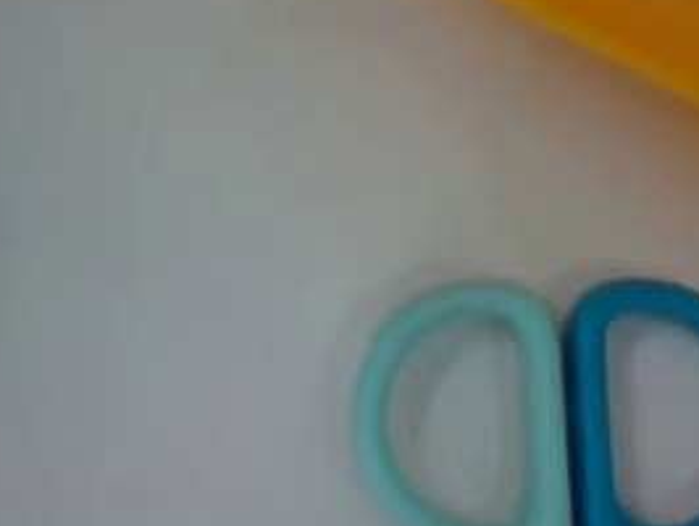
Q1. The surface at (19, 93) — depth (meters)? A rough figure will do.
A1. 0.21

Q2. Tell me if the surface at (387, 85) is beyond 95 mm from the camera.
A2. Yep.

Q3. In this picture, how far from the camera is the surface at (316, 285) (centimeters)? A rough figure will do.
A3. 21

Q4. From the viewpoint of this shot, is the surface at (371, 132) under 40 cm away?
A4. Yep.

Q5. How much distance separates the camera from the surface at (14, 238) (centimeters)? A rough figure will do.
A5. 21

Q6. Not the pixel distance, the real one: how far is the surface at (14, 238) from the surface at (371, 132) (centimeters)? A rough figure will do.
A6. 5

